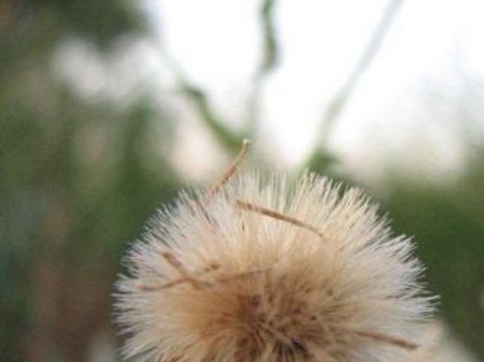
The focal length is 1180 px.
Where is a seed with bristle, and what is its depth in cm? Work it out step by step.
Location: (274, 297)
Edge pixels: (117, 285), (428, 309)
Apparent size = √((428 - 117)² + (309 - 285)²) = 312 px
Real size ≈ 2.1 cm
Distance = focal length × real size / apparent size = 1180 × 2.1 / 312 = 7.9 cm
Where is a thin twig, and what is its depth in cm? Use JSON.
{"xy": [277, 216], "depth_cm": 7.7}
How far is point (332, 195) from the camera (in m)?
0.080
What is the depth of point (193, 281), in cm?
7.6
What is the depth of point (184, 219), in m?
0.080
